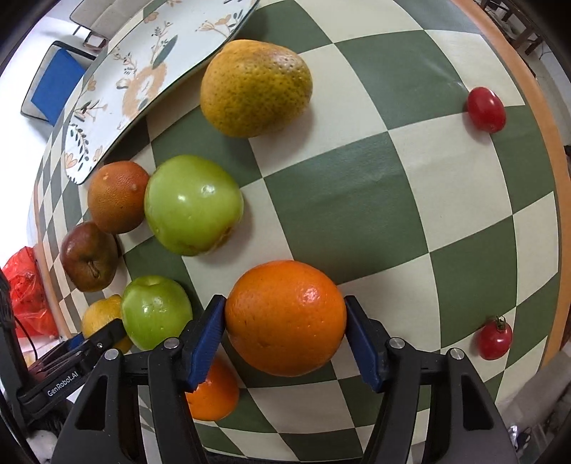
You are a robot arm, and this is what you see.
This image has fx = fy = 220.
Q1. Report the depth difference of pixel [177, 268] with respect to the big bright orange at [284, 318]. I need it in centimeters. Reply in plain English.
A1. Around 7.6 centimetres, I think.

Q2. What's the depth of the green-and-cream checkered counter at [357, 200] in this frame, in centimeters? Reply in plain English.
A2. That's 11.7 centimetres.

Q3. distance camera the smaller orange at [214, 393]
I need it in centimeters. Reply in plain English.
A3. 12.4 centimetres, roughly.

Q4. Not the pixel distance, the real one: how far is the green-and-cream checkered counter at [357, 200] from the smaller orange at [214, 393], in centimeters? Reply in plain English.
A4. It comes to 15.9 centimetres.

Q5. Distance of pixel [351, 143] from the lens, in centimeters? Reply in plain English.
A5. The depth is 11.3 centimetres.

